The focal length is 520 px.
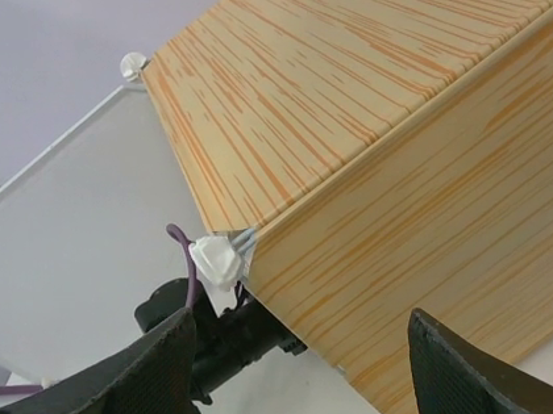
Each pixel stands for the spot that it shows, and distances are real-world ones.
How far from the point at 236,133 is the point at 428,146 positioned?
0.148 m

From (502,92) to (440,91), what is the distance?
4.3cm

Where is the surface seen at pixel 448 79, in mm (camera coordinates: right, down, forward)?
(97, -72, 291)

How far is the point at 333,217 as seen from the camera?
30.8 centimetres

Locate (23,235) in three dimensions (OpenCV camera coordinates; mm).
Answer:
(-305, 36, 633)

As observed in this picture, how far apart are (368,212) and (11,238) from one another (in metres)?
0.489

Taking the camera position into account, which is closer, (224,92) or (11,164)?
(224,92)

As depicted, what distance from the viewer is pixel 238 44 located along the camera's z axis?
503 millimetres

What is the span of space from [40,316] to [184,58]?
1.283 ft

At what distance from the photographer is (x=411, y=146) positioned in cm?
30.1

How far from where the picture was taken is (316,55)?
402 millimetres

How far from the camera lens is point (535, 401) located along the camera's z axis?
7.9 cm

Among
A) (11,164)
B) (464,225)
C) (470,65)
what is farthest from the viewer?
(11,164)

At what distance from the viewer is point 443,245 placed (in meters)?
0.350

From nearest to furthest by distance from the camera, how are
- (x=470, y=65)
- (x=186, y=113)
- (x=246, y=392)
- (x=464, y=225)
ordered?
1. (x=470, y=65)
2. (x=464, y=225)
3. (x=186, y=113)
4. (x=246, y=392)

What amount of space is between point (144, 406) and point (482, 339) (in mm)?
388

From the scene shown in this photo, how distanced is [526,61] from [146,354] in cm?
28.1

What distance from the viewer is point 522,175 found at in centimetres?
34.2

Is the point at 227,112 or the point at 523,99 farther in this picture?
the point at 227,112

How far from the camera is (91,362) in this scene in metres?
0.747

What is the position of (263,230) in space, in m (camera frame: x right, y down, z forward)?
(-0.007, 0.014, 0.297)

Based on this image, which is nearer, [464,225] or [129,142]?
[464,225]

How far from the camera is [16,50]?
0.842 metres
